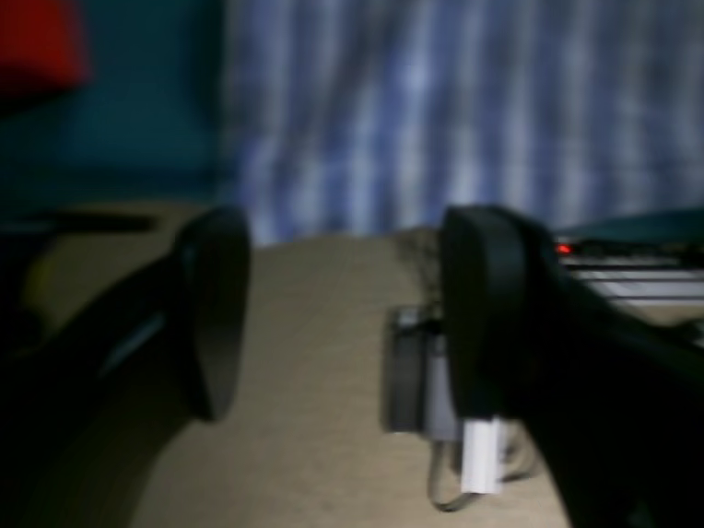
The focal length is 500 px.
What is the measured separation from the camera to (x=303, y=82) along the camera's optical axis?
17.0 centimetres

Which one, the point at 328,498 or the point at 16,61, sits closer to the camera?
the point at 16,61

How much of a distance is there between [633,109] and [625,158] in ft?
0.054

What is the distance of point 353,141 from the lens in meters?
0.164

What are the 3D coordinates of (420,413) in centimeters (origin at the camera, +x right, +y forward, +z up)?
(12.4, 89.0, -26.9)

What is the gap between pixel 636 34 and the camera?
6.46 inches

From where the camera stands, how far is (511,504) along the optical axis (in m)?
0.934

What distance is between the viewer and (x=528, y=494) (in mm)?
931

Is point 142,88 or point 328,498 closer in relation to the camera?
point 142,88

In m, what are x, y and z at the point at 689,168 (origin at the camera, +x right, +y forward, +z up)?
(0.112, 0.164, 0.032)

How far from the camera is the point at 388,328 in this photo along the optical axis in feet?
3.010

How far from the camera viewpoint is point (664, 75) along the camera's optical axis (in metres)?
0.164

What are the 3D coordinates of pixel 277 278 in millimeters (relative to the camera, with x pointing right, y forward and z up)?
(-139, 949, -29)

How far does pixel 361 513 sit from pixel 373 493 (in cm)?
4.8

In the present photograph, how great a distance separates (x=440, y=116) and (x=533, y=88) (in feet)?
0.106

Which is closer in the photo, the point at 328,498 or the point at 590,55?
the point at 590,55

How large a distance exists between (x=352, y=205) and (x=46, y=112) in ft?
0.383

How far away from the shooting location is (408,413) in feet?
2.946

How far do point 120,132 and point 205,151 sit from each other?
0.103 feet

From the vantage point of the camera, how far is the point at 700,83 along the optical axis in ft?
0.535

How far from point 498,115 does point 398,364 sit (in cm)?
76.4
